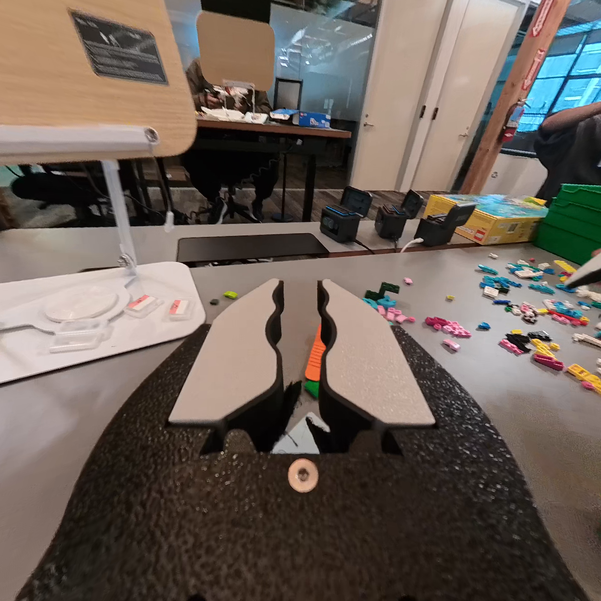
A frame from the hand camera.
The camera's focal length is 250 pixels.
**Question:** how far away is the spot at (430, 600) from the camera in this shot
In meters, please. Return JSON.
**Answer:** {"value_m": 0.04}

**Question:** Tell me the distance from the viewpoint to the spot at (415, 74). In meters, please. Return JSON.
**Answer:** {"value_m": 3.49}

**Question:** Depth to the desk near (501, 388), please. In meters, please. Return JSON.
**Answer:** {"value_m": 0.24}

**Question:** I'd like to know how much farther the spot at (578, 236) is than the spot at (10, 239) from where the camera is. In meters, please. Return JSON.
**Answer:** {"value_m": 0.12}

